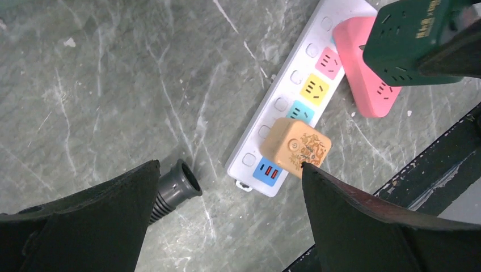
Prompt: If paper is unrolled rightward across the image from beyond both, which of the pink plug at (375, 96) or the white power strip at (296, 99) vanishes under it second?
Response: the pink plug

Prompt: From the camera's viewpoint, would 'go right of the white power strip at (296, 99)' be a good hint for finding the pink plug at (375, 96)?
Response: yes

